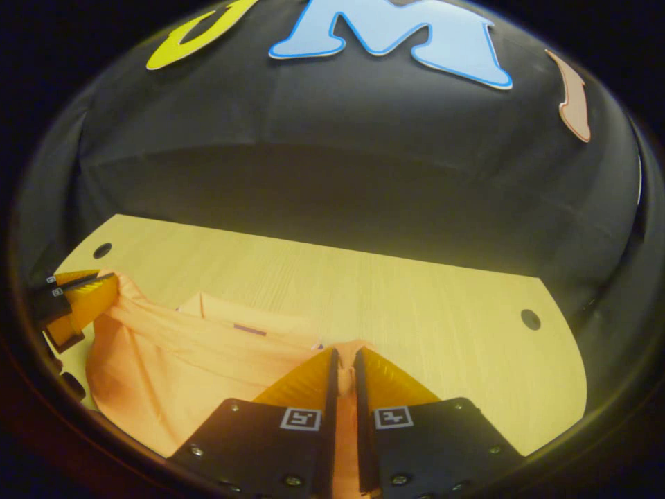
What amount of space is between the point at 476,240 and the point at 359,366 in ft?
1.12

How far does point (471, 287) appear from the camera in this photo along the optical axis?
318mm

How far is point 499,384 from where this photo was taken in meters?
0.17

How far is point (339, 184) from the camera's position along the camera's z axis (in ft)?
1.01

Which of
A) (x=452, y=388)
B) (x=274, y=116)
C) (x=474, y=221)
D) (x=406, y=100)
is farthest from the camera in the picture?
(x=474, y=221)

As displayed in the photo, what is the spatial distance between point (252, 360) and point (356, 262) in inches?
8.60

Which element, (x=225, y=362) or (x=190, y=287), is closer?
(x=225, y=362)

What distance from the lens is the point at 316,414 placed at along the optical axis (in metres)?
0.06

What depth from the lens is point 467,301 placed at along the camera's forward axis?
11.46 inches

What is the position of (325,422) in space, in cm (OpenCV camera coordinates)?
(-0.4, 7.3, 5.8)

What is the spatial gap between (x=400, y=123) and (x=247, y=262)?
1.023 ft

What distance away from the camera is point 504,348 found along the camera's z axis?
0.22m

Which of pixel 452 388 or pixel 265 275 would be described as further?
pixel 265 275

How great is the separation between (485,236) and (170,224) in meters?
0.60

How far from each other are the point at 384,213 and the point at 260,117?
0.25 metres

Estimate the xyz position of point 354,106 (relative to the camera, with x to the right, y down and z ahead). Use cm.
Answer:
(2.6, -21.8, 23.8)

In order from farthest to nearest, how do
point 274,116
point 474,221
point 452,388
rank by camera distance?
point 474,221, point 274,116, point 452,388

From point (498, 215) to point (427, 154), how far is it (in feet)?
0.59

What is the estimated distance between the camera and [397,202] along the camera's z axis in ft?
1.03

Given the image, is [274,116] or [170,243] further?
[170,243]

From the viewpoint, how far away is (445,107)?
0.715 feet

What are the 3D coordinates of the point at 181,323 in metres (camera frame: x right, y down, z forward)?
(-0.177, 0.094, 0.199)

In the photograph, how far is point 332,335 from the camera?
0.23 meters
